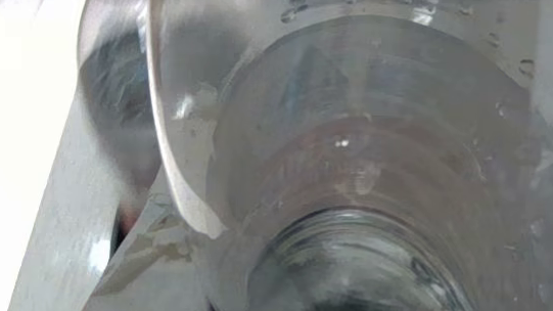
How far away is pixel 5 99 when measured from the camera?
1.80m

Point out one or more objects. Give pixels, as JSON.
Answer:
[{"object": "clear plastic red-capped water bottle", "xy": [419, 145]}]

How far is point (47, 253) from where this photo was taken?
14.30 inches

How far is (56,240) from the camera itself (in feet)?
1.21

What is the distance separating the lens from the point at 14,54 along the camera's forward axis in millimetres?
1944

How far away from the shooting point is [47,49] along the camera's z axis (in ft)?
6.40
